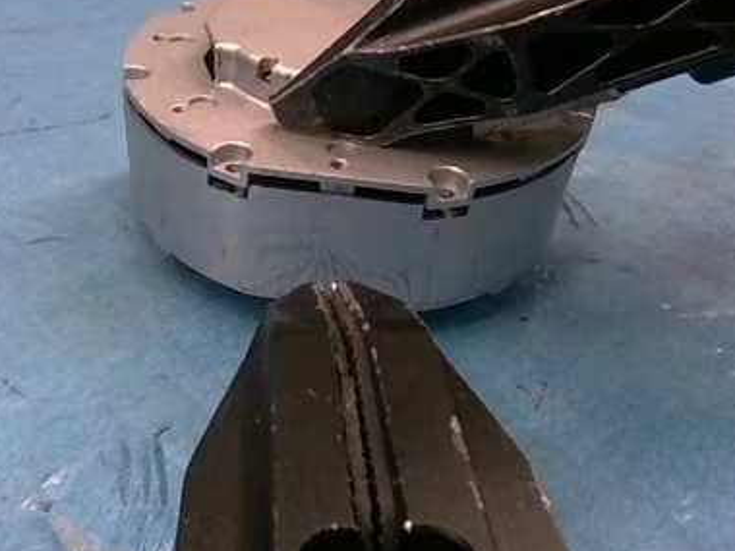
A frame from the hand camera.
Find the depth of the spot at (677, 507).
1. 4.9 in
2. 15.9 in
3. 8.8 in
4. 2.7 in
1
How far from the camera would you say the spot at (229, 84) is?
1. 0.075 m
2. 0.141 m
2
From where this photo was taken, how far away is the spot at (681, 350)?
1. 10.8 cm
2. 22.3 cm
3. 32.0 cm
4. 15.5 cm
4
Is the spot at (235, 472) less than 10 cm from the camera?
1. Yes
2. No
1
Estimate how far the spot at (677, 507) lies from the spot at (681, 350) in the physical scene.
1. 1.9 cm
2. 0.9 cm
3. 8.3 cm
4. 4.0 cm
4
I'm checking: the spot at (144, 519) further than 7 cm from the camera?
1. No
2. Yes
2
